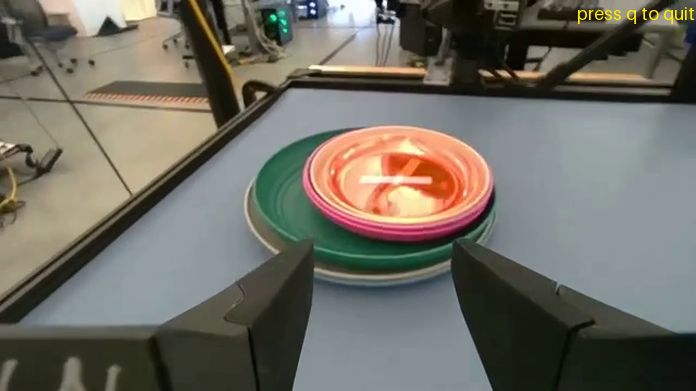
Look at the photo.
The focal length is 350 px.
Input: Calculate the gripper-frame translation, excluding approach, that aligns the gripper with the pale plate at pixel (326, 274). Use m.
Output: 0.031 metres left; 0.106 metres down
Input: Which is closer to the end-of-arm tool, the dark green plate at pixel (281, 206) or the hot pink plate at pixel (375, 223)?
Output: the hot pink plate
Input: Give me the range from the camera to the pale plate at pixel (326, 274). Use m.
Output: 0.298 metres
